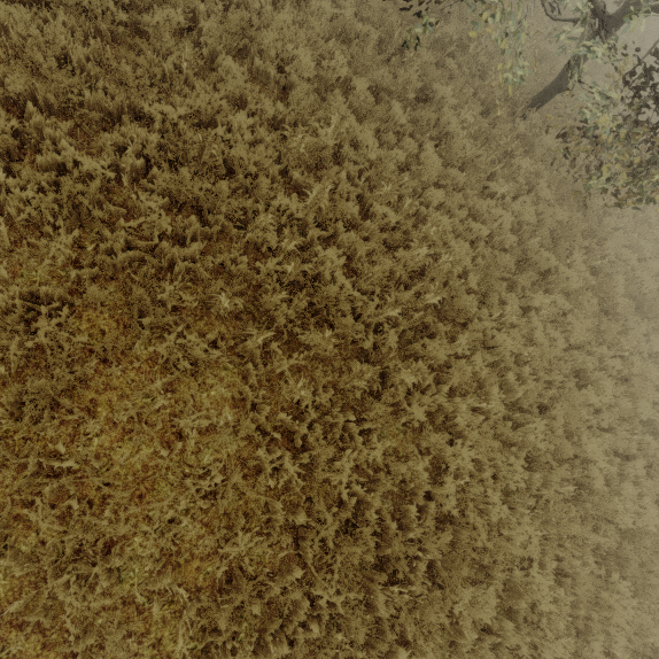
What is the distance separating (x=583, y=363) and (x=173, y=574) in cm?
859

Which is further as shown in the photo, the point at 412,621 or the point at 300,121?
the point at 300,121

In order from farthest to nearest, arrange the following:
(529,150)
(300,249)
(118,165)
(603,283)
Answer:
(529,150)
(603,283)
(300,249)
(118,165)

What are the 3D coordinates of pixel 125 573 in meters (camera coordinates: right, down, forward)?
(-2.14, 2.58, 3.87)

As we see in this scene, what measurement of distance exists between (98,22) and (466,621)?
9.92 m

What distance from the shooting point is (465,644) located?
498 centimetres

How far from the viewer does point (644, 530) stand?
7285mm

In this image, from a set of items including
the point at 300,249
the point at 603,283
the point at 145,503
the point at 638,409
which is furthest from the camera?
the point at 603,283

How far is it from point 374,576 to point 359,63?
9.01 m

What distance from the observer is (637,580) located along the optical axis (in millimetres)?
6535

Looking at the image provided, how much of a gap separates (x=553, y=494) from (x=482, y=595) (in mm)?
2300

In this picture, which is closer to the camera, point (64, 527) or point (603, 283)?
point (64, 527)

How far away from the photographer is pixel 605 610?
239 inches

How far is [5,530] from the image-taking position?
3.40m

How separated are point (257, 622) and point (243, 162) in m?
6.12

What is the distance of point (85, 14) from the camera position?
17.3 feet

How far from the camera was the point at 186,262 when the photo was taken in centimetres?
479

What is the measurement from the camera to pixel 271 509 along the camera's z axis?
4.57m

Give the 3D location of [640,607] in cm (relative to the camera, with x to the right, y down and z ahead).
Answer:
(558, 501, 642)

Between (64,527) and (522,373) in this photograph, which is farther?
(522,373)

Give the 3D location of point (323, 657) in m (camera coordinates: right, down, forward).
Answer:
(-0.07, 3.81, 4.20)

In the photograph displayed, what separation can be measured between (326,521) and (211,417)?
192 cm

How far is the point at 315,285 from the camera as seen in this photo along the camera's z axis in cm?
536
